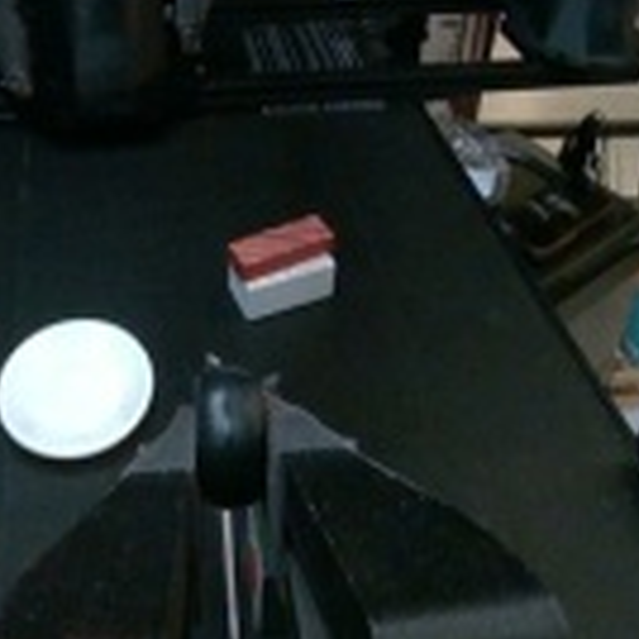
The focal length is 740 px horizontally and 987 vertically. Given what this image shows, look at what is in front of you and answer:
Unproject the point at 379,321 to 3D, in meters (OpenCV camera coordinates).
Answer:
(0.041, 0.001, 0.546)

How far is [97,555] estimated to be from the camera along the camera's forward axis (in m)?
0.088

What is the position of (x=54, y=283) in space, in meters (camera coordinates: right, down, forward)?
(-0.195, -0.020, 0.527)

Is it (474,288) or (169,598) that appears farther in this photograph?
(474,288)

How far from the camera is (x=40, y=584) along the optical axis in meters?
0.082

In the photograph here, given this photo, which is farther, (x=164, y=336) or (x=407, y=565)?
(x=164, y=336)

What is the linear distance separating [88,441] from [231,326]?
13.1 centimetres

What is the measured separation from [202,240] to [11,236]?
151 millimetres

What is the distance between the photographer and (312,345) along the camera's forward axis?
0.519m

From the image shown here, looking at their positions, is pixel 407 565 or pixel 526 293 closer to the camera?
pixel 407 565

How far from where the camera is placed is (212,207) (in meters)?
0.614

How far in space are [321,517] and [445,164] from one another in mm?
632

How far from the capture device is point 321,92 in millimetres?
760

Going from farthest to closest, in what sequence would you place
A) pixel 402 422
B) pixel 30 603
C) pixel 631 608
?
pixel 402 422
pixel 631 608
pixel 30 603

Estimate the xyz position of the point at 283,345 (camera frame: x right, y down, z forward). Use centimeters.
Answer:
(-2.5, 1.4, 51.5)

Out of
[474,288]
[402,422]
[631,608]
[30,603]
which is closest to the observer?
[30,603]

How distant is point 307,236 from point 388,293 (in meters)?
0.072

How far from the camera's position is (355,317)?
546 millimetres

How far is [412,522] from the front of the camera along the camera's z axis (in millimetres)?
95

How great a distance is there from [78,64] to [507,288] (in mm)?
396

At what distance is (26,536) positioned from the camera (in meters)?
0.387

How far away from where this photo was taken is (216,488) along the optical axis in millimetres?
124

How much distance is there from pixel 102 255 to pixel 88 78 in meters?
0.168
